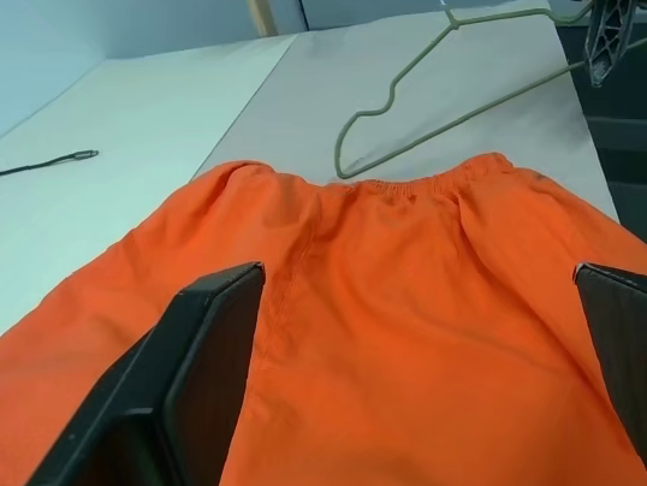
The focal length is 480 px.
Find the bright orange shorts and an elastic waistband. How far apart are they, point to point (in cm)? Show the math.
Bright orange shorts: at (425, 371), depth ~ 25.7 cm
Elastic waistband: at (486, 164), depth ~ 36.8 cm
Difference in the image plane ~ 14.6 cm
Depth difference = 36.8 - 25.7 = 11.1 cm
Distance = sqrt(difference in the image plane**2 + depth difference**2) = sqrt(14.6**2 + 11.1**2) = 18.3 cm
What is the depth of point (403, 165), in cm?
44.1
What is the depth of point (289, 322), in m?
0.29
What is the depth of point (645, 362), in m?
0.08
